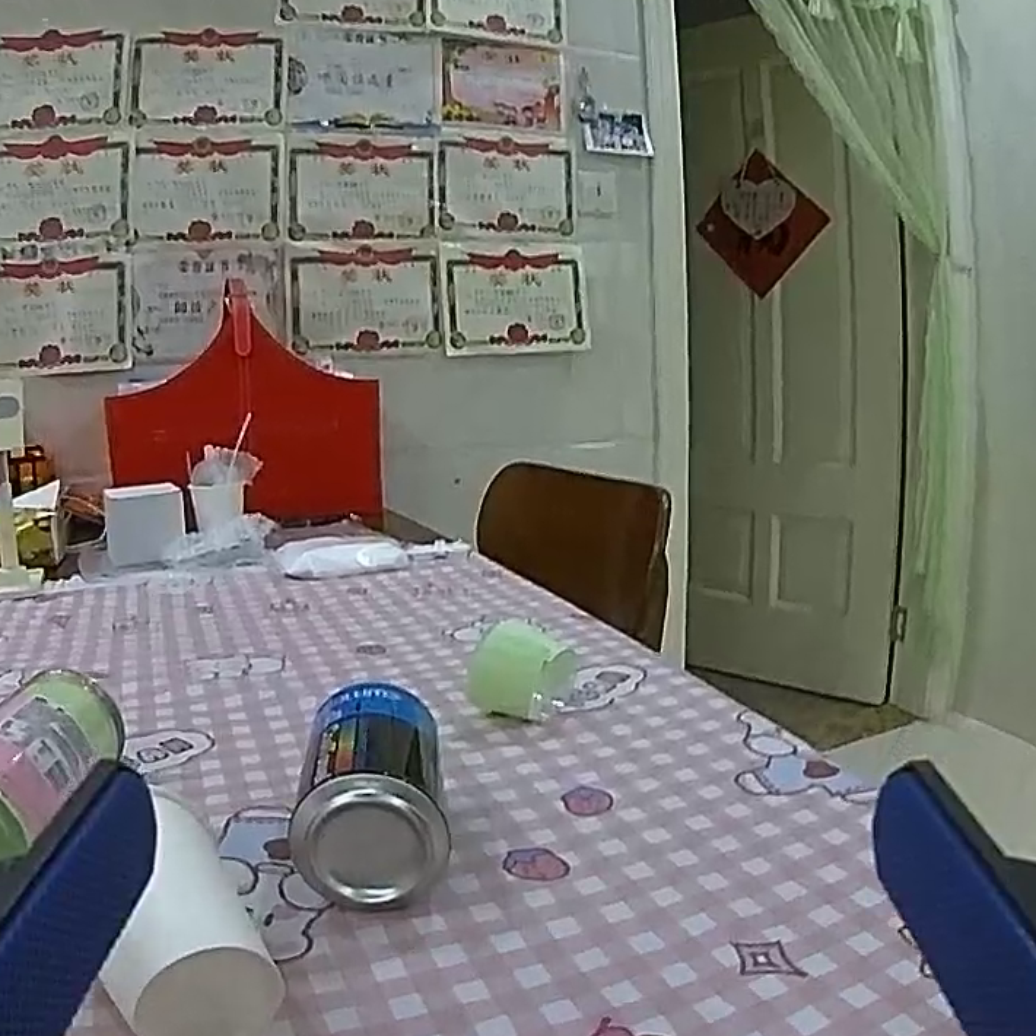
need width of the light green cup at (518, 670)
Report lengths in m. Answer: Around 0.060m
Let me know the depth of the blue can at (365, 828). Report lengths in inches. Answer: Around 13.1in
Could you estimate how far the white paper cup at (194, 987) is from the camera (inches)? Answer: Around 9.4in
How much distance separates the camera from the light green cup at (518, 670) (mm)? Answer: Around 531mm
